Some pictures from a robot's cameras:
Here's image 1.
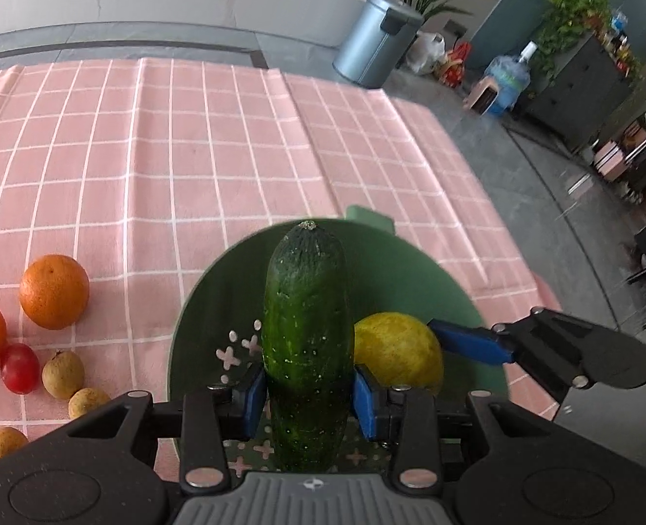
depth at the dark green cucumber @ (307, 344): 11.3 centimeters
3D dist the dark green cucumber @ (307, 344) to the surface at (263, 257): 8.2 centimeters
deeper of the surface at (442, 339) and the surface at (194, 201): the surface at (194, 201)
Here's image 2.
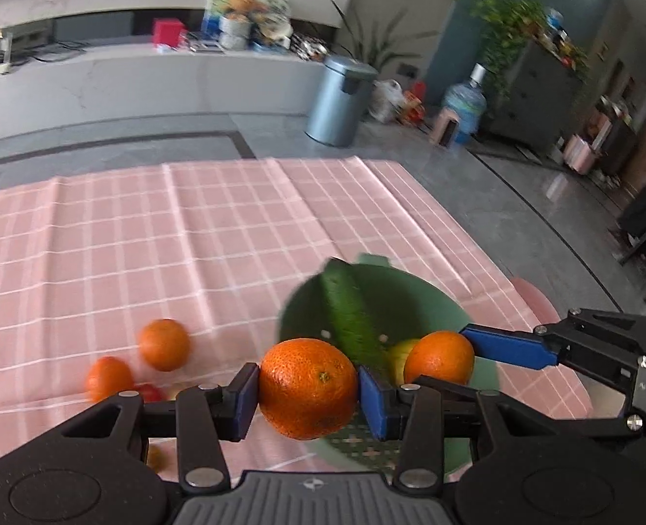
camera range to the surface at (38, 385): 22.5 centimeters
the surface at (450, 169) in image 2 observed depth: 188.9 centimeters
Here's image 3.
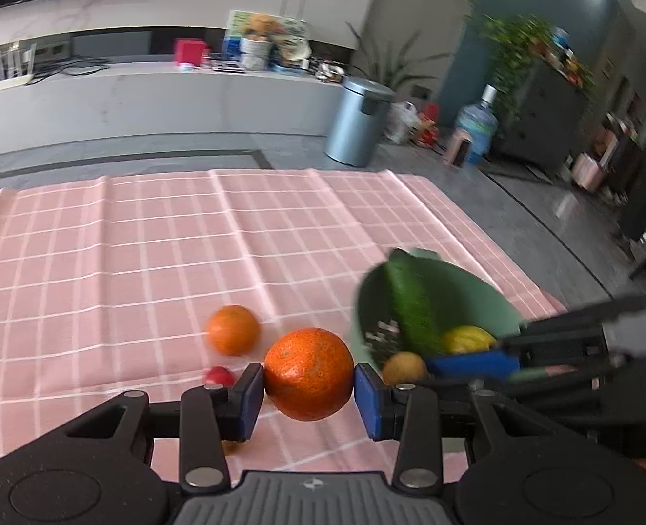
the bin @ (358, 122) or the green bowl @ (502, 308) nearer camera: the green bowl
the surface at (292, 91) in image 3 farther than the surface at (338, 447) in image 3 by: 137.0 centimeters
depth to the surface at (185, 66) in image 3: 141.2 centimeters
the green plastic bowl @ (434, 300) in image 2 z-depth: 33.6 centimeters
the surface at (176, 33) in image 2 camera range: 130.9 centimeters
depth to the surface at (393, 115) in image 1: 48.5 centimeters
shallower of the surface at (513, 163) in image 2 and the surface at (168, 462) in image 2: the surface at (168, 462) in image 2
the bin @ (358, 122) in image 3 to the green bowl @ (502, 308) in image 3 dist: 138.1 centimeters
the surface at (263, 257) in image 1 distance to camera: 18.5 centimeters
